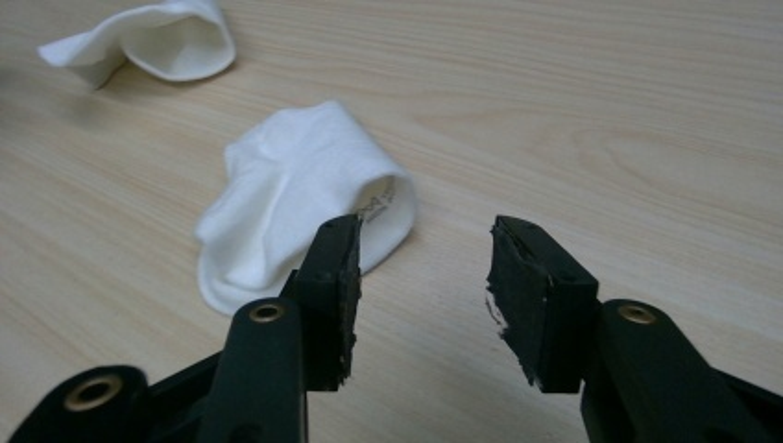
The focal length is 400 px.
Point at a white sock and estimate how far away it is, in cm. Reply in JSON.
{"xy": [314, 172], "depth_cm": 15.8}
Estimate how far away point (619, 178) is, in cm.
16.9
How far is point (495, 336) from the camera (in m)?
0.137
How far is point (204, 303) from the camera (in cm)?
15.8
